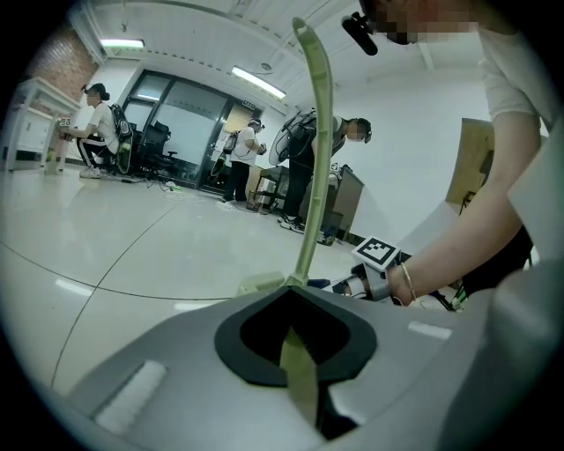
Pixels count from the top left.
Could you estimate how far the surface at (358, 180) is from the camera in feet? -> I'd estimate 4.3 feet.
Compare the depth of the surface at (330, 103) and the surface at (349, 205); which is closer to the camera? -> The surface at (330, 103) is nearer the lens.
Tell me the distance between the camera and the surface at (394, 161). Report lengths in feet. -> It's about 3.8 feet away.
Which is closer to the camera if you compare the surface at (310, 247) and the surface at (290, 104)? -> The surface at (310, 247).
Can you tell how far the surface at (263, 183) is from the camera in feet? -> Around 9.9 feet.
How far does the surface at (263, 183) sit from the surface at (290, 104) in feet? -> roughly 7.5 feet
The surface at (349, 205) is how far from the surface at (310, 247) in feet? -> That's roughly 4.7 feet.
